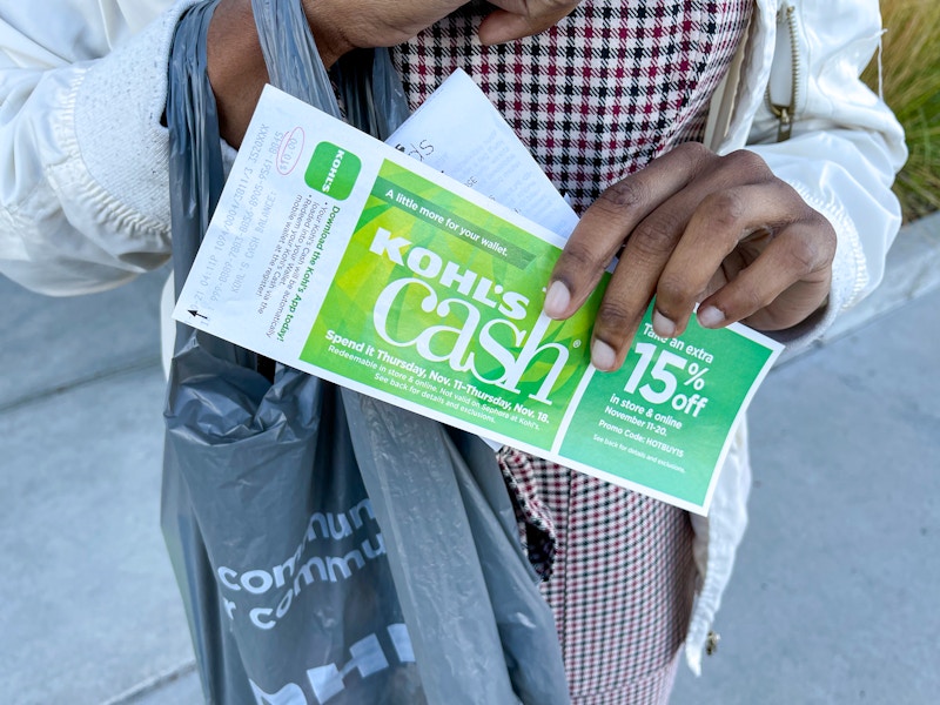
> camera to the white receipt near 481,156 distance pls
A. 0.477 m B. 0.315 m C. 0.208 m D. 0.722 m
A
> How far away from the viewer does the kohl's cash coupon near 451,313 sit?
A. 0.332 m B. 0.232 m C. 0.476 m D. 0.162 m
C
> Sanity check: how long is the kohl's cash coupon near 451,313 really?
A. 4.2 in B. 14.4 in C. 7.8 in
C
